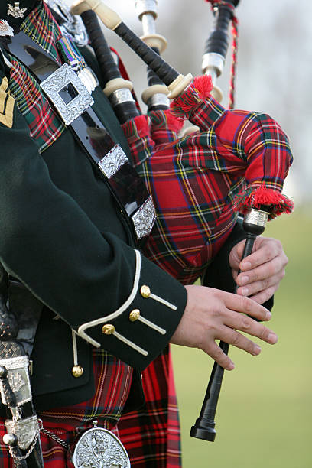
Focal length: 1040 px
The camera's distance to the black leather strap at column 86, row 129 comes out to 1.65 m.
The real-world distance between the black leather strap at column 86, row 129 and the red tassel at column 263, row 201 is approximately 0.30 m.
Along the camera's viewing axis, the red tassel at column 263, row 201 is 1.65 m out.
